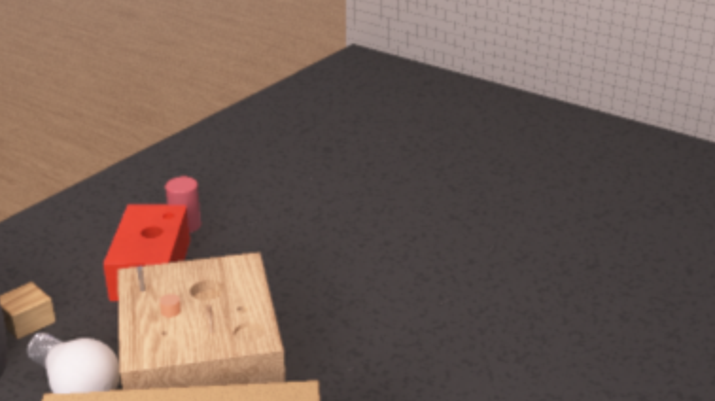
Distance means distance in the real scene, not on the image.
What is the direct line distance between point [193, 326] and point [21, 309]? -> About 18.4 cm
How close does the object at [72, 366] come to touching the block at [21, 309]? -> About 5.6 cm
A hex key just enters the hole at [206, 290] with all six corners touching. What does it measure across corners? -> About 3.0 cm
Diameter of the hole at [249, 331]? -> About 2.6 cm
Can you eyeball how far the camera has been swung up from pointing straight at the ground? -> About 60°
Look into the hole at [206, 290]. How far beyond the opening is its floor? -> About 1.1 cm
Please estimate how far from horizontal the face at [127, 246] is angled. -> About 0°
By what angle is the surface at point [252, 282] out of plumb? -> About 90°
